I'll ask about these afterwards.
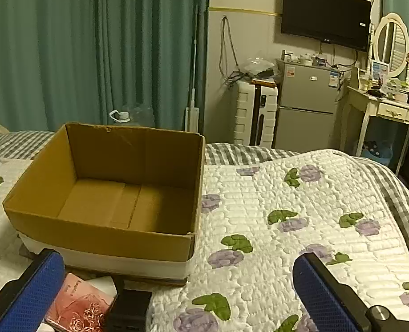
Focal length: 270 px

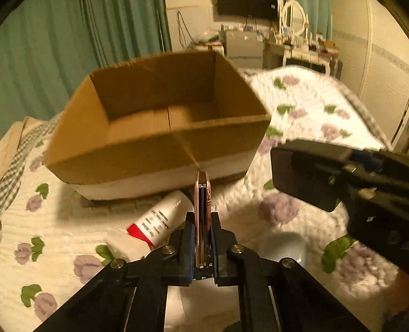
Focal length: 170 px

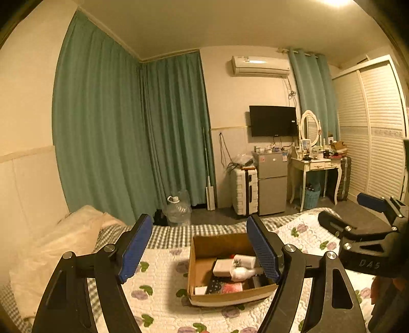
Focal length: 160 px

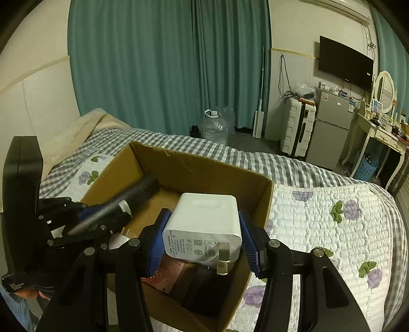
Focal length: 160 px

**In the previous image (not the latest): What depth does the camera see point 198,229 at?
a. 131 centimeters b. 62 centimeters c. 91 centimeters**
b

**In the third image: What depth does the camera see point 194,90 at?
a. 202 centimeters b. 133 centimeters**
a

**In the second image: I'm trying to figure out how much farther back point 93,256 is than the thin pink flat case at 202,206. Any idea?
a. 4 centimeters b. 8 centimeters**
a

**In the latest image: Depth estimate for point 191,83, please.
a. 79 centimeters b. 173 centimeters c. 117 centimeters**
b

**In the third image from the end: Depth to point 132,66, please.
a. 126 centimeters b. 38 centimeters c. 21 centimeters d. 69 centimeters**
c

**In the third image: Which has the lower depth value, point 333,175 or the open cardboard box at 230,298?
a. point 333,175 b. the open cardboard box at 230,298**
b

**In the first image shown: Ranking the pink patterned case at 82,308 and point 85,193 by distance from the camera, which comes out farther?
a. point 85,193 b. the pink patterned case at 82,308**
a

